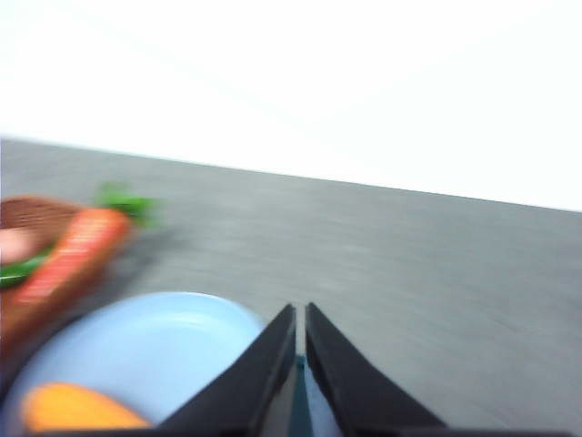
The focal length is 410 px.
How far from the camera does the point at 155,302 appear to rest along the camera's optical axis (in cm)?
40.8

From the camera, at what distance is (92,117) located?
2.491ft

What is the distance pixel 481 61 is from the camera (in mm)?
554

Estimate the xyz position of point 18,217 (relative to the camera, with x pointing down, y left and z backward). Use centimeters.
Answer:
(0.0, 33.9, -49.9)

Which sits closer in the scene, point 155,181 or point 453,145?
point 453,145

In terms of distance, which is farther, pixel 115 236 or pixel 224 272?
pixel 224 272

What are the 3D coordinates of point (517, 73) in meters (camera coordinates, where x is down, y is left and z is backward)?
(-0.192, -0.293, -0.550)

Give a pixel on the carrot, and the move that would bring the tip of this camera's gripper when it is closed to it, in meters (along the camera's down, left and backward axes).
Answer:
[68, 253], offset (0.007, 0.232, -0.291)

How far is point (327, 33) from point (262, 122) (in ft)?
0.570

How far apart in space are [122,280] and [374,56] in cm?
44.7

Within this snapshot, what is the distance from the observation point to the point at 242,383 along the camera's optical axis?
77 mm

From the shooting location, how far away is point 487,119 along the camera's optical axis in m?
0.590

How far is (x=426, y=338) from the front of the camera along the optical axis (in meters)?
0.415

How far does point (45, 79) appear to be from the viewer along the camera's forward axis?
741mm

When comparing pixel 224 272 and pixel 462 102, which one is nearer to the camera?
pixel 224 272

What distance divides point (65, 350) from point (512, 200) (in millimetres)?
625

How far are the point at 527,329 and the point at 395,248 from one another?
0.177 meters

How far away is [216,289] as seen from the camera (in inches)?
18.44
